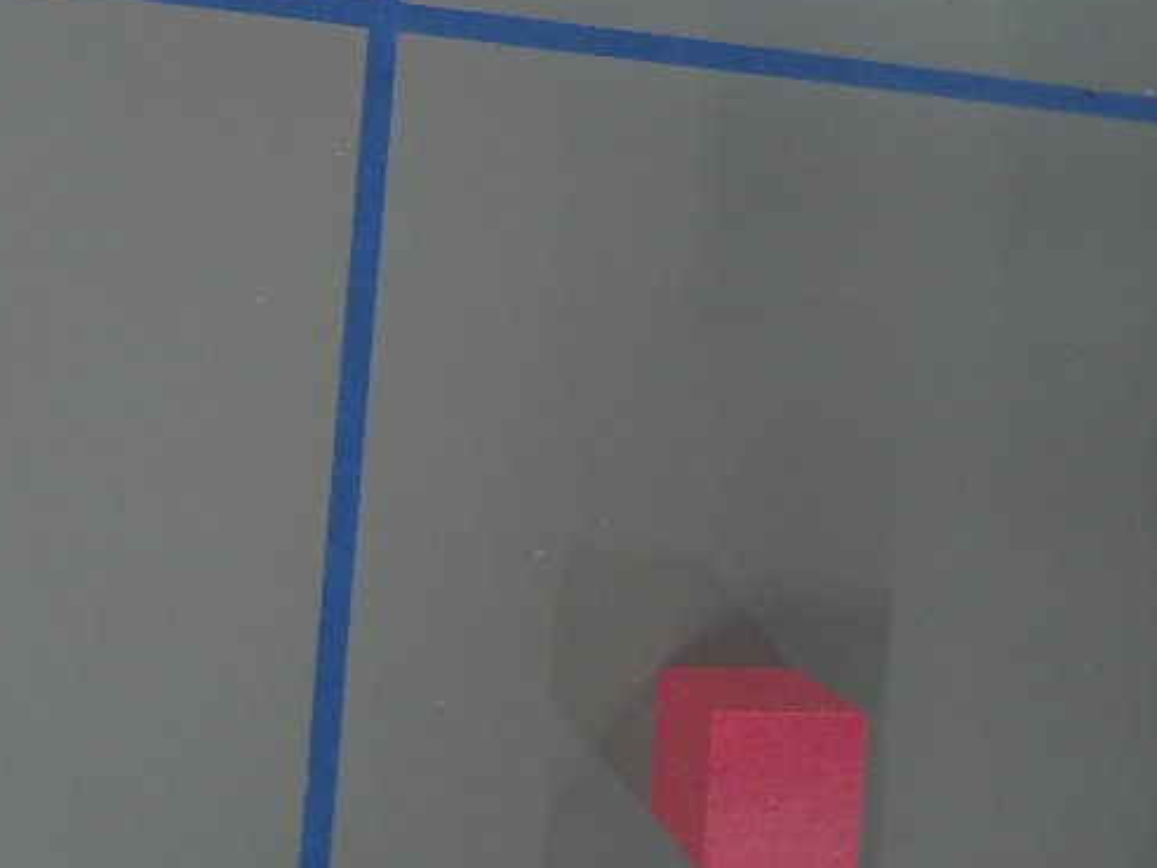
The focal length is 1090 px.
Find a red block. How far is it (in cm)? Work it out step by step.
Pixel: (758, 772)
Edges: (655, 770), (864, 775)
Size in the image = √((864 - 655)² + (775 - 770)²) = 209 px
Real size ≈ 6.6 cm
Distance = focal length × real size / size in the image = 1090 × 6.6 / 209 = 34.4 cm
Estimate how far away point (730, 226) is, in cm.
38.6
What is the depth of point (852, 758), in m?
0.332
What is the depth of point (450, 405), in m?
0.367
